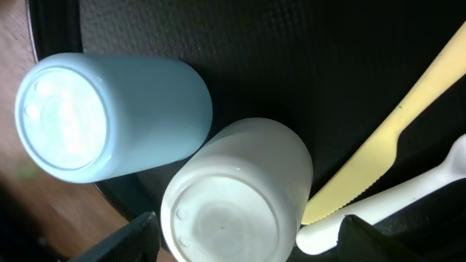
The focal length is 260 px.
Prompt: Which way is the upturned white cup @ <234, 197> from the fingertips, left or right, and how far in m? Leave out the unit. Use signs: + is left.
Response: 0.006

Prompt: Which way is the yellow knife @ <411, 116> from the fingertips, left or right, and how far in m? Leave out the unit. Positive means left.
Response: -0.101

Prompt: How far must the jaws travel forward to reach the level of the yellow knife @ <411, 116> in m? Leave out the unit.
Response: 0.079

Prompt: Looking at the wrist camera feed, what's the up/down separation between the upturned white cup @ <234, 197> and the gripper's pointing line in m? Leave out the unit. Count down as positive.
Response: -0.004

